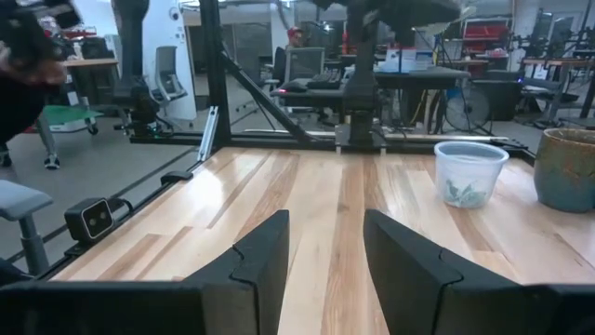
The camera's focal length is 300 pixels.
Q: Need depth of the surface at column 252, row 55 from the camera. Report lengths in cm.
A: 397.5
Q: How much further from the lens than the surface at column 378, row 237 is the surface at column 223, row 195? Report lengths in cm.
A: 45.4
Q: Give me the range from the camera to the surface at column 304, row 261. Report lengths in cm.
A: 37.2
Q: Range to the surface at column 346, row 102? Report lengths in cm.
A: 71.1
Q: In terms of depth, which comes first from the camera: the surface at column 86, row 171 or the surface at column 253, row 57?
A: surface at column 86, row 171
